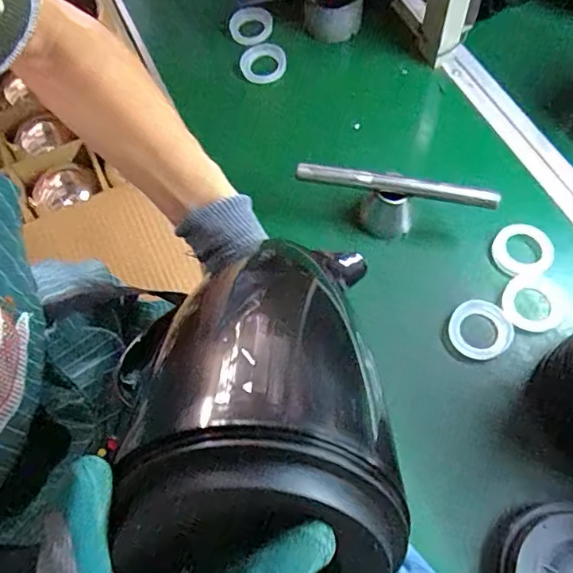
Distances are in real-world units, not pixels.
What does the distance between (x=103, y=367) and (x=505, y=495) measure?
363 millimetres

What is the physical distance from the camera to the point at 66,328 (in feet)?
1.412

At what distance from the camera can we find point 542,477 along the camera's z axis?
1.563 feet

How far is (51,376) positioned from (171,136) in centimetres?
20.0

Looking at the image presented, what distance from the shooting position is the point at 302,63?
0.739 m

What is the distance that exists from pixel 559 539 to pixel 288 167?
557 millimetres

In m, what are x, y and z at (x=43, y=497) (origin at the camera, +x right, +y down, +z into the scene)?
(-0.165, 0.143, 0.366)

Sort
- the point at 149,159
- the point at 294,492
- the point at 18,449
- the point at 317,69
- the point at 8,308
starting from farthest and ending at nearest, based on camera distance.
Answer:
the point at 317,69 → the point at 149,159 → the point at 18,449 → the point at 8,308 → the point at 294,492

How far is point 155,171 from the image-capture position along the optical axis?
1.307ft

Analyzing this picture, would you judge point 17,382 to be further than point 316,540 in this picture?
Yes

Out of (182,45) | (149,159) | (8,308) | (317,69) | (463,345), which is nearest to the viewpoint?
(8,308)

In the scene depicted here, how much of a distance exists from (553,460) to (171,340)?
349 mm

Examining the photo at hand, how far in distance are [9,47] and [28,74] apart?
3.86 inches

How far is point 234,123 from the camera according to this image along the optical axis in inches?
31.88

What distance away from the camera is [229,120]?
2.671ft

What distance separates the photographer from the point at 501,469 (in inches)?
19.30

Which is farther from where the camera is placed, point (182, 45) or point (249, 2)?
point (182, 45)

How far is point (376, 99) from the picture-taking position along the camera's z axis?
0.689 m

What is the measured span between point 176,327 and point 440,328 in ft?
0.946

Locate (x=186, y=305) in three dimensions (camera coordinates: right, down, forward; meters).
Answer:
(-0.069, 0.013, 0.369)

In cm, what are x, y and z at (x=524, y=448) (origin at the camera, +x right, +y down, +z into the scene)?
(21.4, 14.5, 48.9)

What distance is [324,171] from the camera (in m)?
0.544

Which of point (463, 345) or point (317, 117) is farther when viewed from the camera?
point (317, 117)
